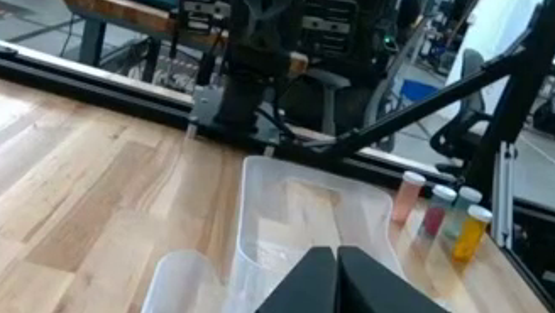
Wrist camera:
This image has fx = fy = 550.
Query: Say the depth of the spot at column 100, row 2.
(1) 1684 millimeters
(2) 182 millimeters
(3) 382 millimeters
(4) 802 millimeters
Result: (1) 1684 millimeters
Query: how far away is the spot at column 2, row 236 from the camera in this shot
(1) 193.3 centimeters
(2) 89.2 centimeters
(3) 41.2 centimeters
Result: (3) 41.2 centimeters
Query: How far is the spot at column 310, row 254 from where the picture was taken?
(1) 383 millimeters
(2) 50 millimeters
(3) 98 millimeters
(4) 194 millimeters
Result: (3) 98 millimeters
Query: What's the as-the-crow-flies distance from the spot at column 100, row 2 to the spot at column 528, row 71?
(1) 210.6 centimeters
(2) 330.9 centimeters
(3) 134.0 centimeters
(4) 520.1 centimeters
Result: (3) 134.0 centimeters
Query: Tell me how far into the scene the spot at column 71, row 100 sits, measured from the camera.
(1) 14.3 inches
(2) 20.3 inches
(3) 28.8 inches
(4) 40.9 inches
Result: (3) 28.8 inches
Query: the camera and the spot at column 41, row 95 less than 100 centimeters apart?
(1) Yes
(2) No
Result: (1) Yes
